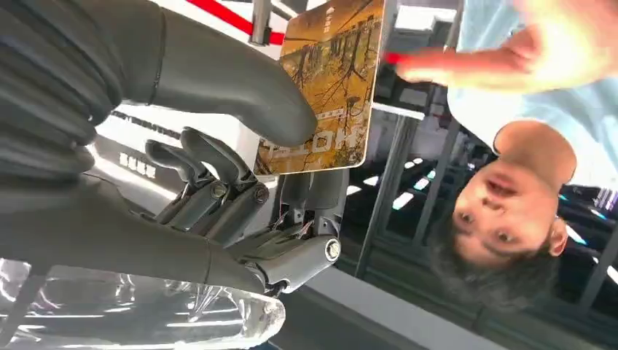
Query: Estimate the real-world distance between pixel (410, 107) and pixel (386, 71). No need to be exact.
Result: Roughly 18 centimeters.
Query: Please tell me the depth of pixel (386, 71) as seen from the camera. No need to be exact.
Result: Roughly 100 centimeters.
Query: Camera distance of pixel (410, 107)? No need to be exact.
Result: Roughly 90 centimeters.
